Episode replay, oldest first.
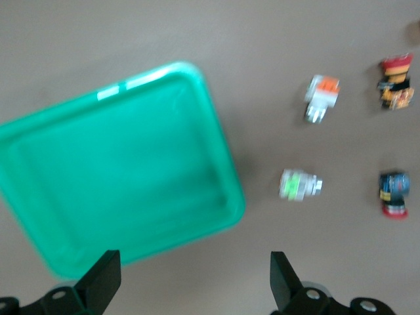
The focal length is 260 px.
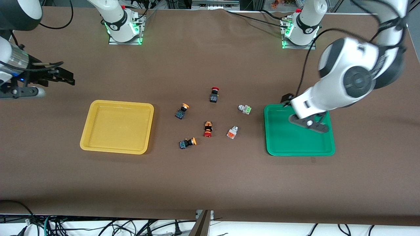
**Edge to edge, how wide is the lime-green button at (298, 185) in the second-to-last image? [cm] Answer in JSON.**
{"value_cm": 5}

